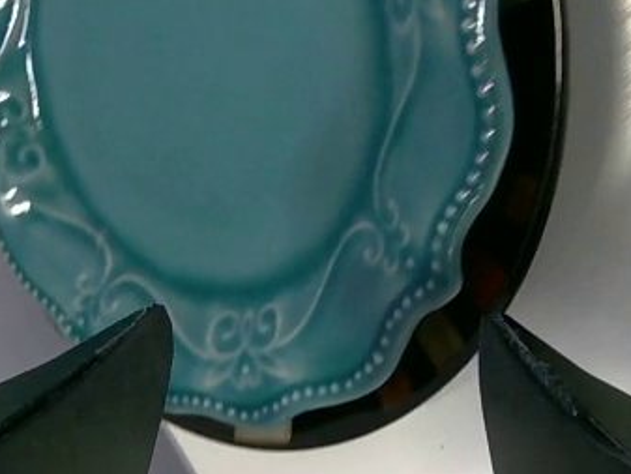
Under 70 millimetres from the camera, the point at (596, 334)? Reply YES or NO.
NO
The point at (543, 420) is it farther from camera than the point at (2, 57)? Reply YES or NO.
NO
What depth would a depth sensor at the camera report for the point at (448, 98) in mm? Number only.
156
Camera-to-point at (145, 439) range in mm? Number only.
136
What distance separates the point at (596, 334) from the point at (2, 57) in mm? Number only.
203
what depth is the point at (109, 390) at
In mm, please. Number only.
118
